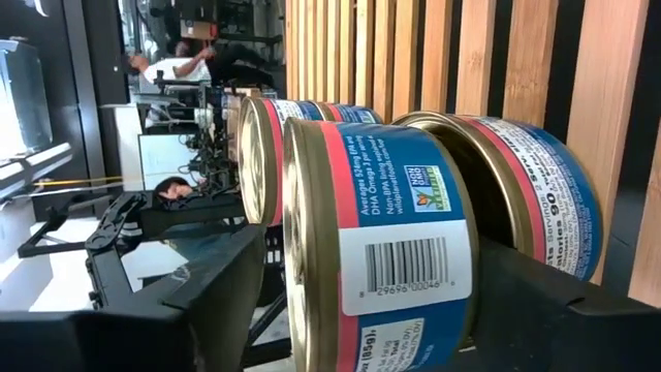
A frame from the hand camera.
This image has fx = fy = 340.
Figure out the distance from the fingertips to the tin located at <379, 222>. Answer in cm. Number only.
3.2
